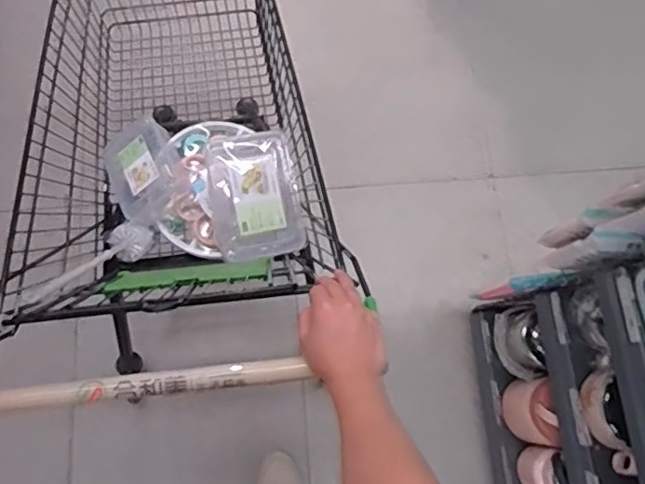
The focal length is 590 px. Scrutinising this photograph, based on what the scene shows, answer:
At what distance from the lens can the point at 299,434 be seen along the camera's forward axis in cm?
154.2

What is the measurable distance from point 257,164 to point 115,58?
1.510ft

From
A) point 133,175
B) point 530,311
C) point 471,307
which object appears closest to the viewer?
point 133,175

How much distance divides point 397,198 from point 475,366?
0.523 m

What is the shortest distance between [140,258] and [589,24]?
1556mm

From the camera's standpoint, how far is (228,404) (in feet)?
5.159

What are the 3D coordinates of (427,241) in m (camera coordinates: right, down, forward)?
(0.302, -0.005, 1.742)

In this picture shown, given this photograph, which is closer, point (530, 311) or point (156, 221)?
point (156, 221)

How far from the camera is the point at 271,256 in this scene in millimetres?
1154

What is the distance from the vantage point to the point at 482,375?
1569mm

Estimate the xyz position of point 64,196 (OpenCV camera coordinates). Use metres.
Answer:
(-0.460, -0.081, 1.025)

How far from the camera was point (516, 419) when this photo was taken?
1.440 meters

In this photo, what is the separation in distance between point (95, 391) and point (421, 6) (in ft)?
5.734

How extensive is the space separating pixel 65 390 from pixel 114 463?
96.5cm

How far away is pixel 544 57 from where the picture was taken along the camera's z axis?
1885 millimetres

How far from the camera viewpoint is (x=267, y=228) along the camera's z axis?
114.0cm

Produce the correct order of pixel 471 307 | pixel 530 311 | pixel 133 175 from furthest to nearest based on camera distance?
pixel 471 307
pixel 530 311
pixel 133 175

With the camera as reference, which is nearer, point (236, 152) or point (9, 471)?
point (236, 152)

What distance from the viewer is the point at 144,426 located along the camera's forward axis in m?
1.544

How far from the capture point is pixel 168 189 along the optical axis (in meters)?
1.159

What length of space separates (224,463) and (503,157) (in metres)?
1.172

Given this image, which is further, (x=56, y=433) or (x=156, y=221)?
(x=56, y=433)

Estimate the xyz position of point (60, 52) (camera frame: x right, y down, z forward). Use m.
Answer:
(-0.470, -0.340, 1.014)
